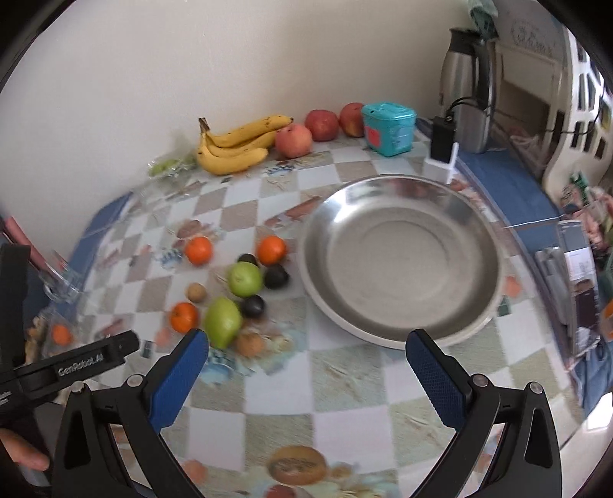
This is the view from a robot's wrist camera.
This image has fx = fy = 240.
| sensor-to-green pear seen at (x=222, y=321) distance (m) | 0.218 |
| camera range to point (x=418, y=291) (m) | 0.226 |
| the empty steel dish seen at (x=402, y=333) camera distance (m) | 0.199 |
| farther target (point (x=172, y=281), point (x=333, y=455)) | point (x=172, y=281) |
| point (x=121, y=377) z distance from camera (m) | 0.225 |
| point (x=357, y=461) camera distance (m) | 0.141 |
